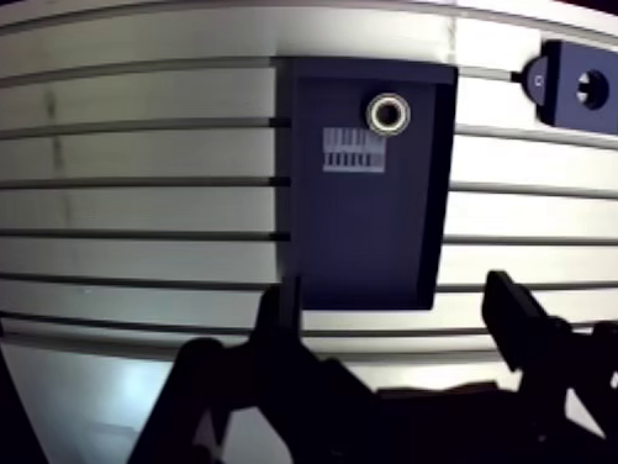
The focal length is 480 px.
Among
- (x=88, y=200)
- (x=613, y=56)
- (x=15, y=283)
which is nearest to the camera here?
(x=613, y=56)

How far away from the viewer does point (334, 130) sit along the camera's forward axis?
37.3 cm

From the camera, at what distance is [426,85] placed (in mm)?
358

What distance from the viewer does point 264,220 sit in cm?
40.8

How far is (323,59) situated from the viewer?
33.4cm

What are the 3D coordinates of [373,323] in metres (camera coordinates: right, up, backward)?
(0.062, -0.088, -0.447)

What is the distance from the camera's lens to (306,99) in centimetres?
36.3

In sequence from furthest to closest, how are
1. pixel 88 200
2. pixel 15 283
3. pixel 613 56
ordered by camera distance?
pixel 15 283 > pixel 88 200 > pixel 613 56

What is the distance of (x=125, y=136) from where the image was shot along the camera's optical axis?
38.0cm

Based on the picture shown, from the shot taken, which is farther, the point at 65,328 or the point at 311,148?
the point at 65,328

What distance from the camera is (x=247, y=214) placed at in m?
0.406

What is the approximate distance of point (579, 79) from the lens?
1.097ft

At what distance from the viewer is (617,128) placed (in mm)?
348

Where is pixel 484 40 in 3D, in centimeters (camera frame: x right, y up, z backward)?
(14.4, 15.9, -34.9)

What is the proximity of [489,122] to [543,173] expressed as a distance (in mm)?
73

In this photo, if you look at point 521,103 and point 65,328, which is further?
point 65,328

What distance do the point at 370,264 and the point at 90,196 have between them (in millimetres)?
262

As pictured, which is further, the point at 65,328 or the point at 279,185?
the point at 65,328

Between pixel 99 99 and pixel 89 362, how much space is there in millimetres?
273

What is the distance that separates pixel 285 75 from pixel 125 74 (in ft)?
0.444

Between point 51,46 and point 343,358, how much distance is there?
0.406 m

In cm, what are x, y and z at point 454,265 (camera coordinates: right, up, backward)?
(13.5, -3.1, -42.5)

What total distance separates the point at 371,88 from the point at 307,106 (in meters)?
0.053
